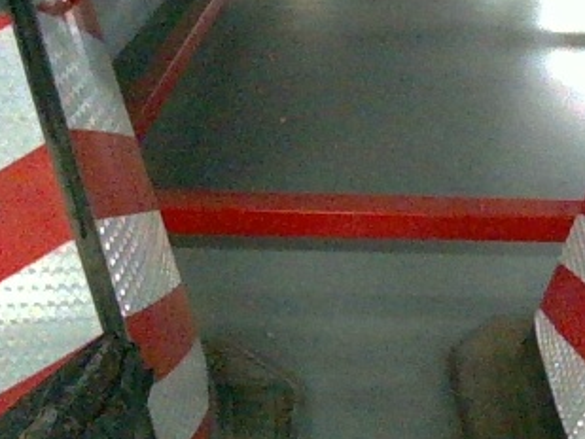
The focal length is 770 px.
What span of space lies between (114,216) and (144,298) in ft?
0.223

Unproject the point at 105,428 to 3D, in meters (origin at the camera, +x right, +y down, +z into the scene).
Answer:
(-0.020, 0.023, 0.089)

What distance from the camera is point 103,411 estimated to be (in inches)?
3.51

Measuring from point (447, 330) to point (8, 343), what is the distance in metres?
0.538

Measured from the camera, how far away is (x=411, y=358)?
855mm

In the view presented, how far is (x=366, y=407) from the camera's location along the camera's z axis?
2.626ft

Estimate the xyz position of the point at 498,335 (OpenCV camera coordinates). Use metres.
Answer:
(0.232, 0.131, 0.843)

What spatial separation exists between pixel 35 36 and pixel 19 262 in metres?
0.133

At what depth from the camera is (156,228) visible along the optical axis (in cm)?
58.0

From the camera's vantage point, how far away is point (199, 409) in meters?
0.649

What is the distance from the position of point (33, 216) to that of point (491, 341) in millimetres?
544

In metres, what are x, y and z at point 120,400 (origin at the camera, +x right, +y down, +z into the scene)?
(-0.020, 0.021, 0.095)

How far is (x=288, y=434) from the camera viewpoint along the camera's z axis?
72.1 cm

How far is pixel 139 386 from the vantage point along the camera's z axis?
0.127 meters

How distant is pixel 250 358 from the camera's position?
2.620 feet

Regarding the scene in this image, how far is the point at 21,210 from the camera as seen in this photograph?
454 mm
